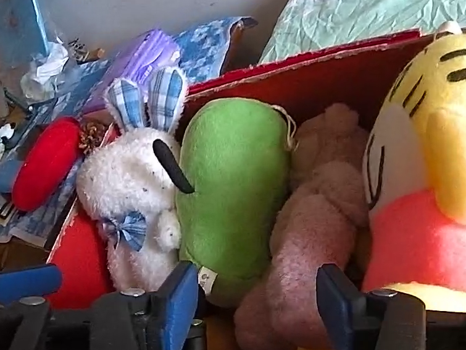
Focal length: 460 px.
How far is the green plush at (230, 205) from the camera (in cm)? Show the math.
True size ~ 12.5 cm
Opposite edges: (221, 306), (240, 98)
Size in the image = sqrt((240 - 221)**2 + (306 - 98)**2) = 209 px
Distance from the camera = focal length * true size / size in the image = 460 * 12.5 / 209 = 27.5 cm
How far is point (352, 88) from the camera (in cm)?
27.2
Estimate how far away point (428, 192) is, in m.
0.17
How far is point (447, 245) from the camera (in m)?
0.15
